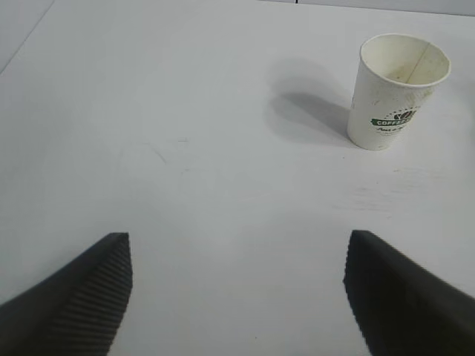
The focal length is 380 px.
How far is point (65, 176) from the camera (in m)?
0.436
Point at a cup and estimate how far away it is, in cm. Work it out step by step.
Pixel: (403, 67)
Opposite edges: (347, 131), (422, 39)
Span in the image = √((422 - 347)² + (131 - 39)²) = 119 px
Real span ≈ 12.8 cm
Depth = focal length · real span / span in the image = 380 · 12.8 / 119 = 40.9 cm
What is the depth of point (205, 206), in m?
0.417
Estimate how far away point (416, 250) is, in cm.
39.0
